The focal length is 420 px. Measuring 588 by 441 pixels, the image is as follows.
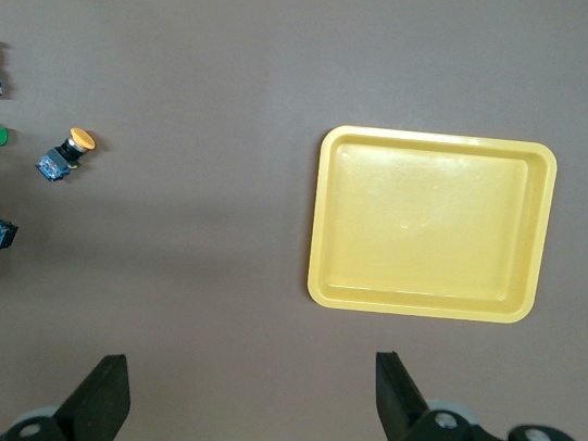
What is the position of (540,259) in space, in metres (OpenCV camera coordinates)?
(0.358, 0.056, 0.620)

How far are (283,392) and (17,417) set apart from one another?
1.421 feet

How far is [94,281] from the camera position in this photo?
639mm

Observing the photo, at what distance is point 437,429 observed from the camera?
10.3cm

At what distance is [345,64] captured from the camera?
1.956 ft

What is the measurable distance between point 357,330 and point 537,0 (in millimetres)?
543

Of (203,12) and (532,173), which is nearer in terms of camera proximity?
(203,12)

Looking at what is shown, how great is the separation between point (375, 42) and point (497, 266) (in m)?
0.380

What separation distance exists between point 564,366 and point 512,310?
0.468 feet

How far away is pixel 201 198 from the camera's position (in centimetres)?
62.2

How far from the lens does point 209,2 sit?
57.9 cm

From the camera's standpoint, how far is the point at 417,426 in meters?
0.107

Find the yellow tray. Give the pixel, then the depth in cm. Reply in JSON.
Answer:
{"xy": [432, 223], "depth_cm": 63.4}

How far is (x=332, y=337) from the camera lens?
0.659m

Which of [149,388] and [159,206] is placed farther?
[149,388]

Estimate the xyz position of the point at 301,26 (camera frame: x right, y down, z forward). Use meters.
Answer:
(0.011, -0.275, 0.587)

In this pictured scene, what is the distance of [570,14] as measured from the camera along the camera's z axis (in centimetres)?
59.1

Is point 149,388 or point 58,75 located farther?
point 149,388
